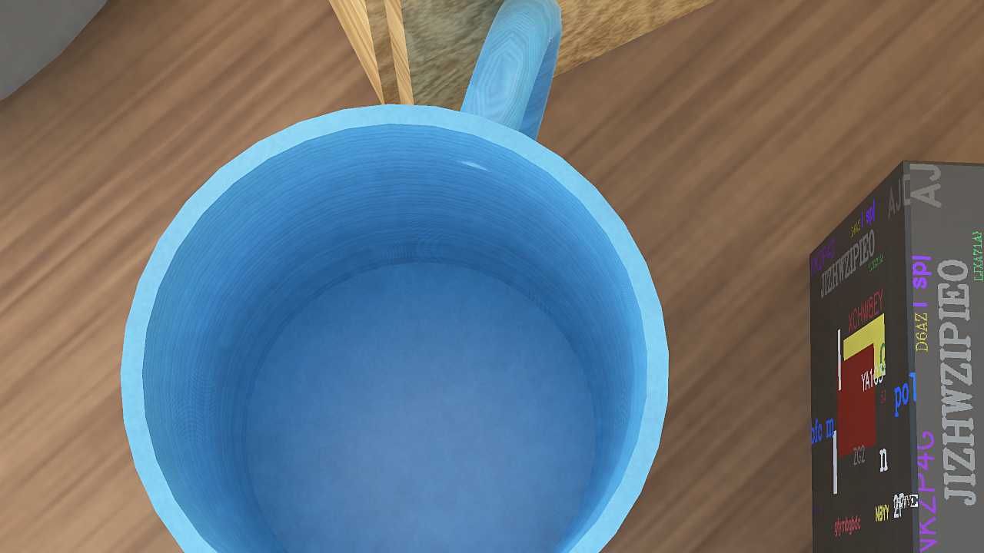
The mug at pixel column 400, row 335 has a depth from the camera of 0.29 m.
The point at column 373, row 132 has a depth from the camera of 0.21 m.
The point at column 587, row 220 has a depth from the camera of 0.20 m.
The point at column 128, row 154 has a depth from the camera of 0.30 m.
